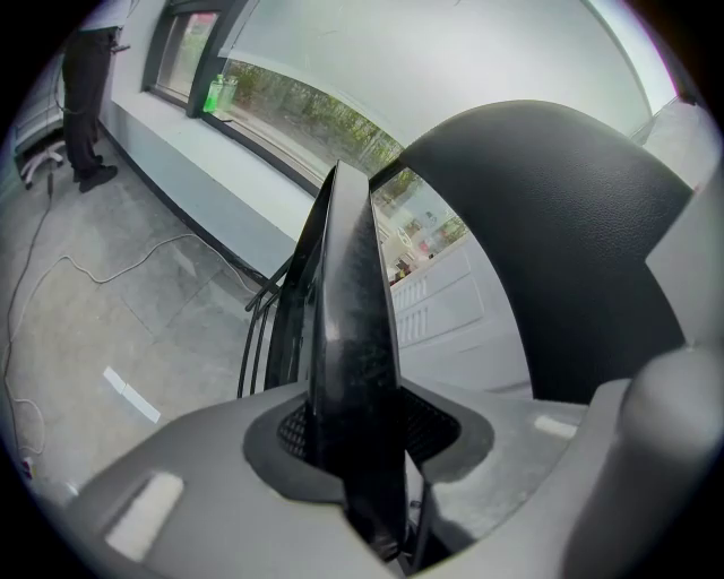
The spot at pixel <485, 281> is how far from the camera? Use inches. 7.2
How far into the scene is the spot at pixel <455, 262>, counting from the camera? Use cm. 25.1
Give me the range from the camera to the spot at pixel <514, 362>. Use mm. 111
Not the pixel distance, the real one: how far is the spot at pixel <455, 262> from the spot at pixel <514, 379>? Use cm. 18.9
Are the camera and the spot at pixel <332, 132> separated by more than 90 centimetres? No
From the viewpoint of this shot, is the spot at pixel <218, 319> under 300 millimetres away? No
